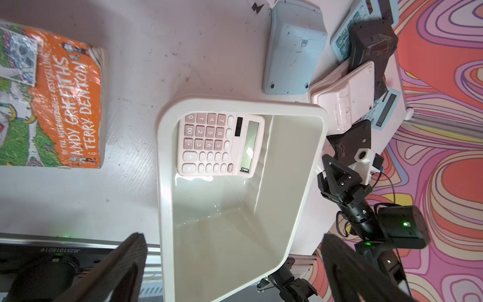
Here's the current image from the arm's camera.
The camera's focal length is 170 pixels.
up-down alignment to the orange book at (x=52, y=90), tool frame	up 6.2 centimetres
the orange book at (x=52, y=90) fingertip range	21.3 centimetres
